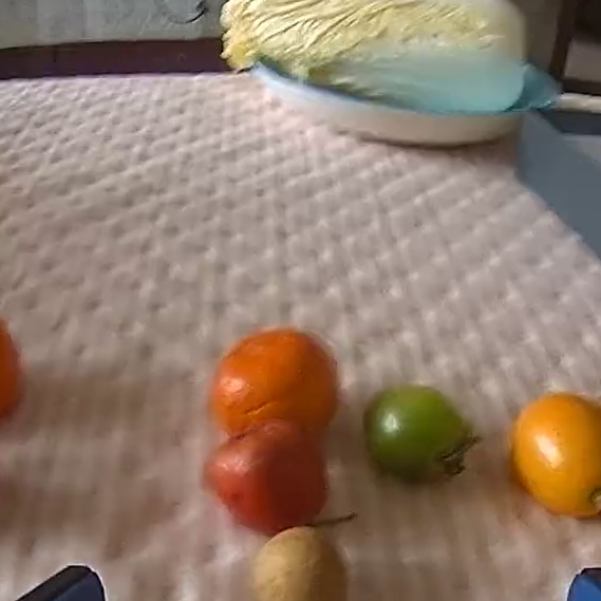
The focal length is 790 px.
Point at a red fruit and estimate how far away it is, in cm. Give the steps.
Location: (265, 473)
Endpoints: (214, 495), (326, 462)
Size in pixels = √((326 − 214)² + (495 − 462)²) = 117 px
Actual size ≈ 3.1 cm
Distance from the camera = focal length × actual size ÷ size in pixels = 790 × 3.1 ÷ 117 = 20.9 cm
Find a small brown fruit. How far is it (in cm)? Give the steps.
Location: (298, 576)
Endpoints: (250, 581), (347, 573)
Size in pixels = √((347 − 250)² + (581 − 573)²) = 97 px
Actual size ≈ 2.4 cm
Distance from the camera = focal length × actual size ÷ size in pixels = 790 × 2.4 ÷ 97 = 19.5 cm
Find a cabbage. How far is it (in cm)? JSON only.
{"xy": [371, 38], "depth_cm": 45.9}
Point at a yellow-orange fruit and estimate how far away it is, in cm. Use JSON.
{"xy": [568, 454], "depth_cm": 21.6}
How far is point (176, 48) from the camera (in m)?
1.672
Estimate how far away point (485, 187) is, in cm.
42.3
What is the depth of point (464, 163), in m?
0.450
